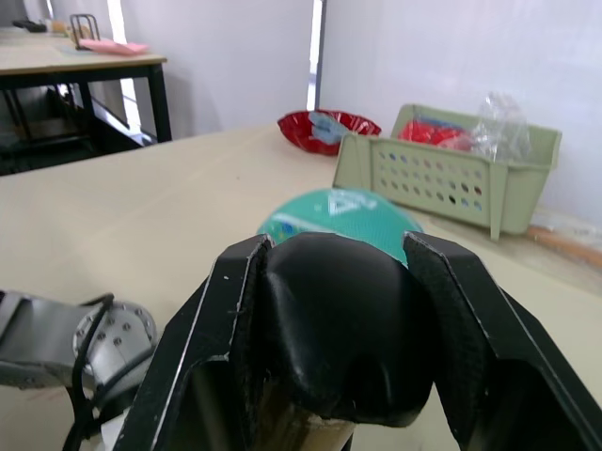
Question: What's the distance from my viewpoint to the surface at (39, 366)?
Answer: About 24.8cm

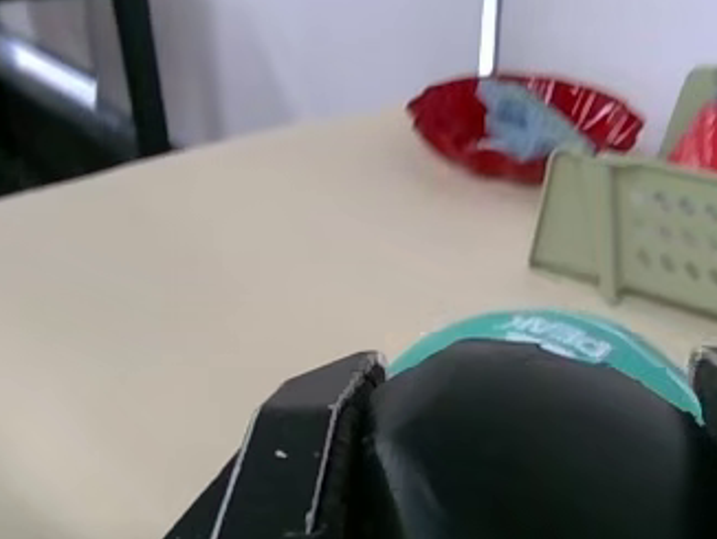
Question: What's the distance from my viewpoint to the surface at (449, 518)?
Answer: About 6.6cm

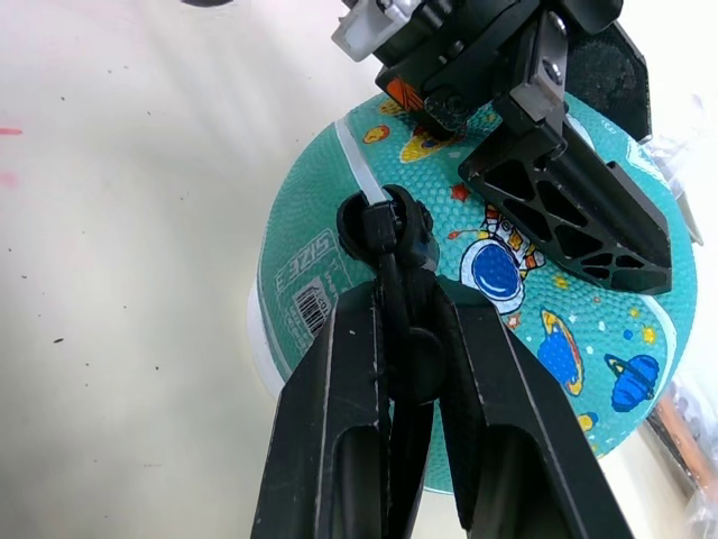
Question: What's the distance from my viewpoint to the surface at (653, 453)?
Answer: About 45.6cm

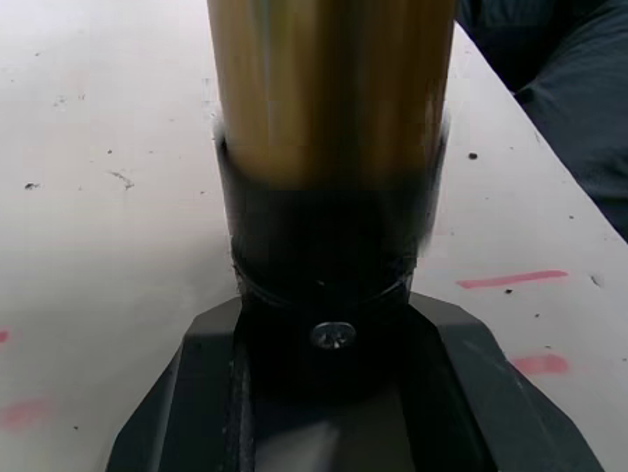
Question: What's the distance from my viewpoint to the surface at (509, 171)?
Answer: About 14.2cm

